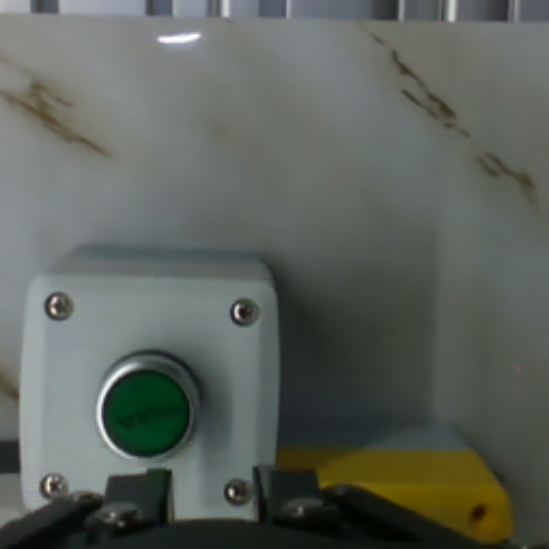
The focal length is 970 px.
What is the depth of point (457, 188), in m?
0.343
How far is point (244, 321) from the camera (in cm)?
27.4
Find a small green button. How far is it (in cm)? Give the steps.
Position in the image: (145, 407)
Edge pixels: (104, 414), (190, 414)
Size in the image = 190 - 104 = 86 px
True size ≈ 2.3 cm
Depth = focal length * true size / size in the image = 970 * 2.3 / 86 = 25.9 cm
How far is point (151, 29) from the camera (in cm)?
33.7
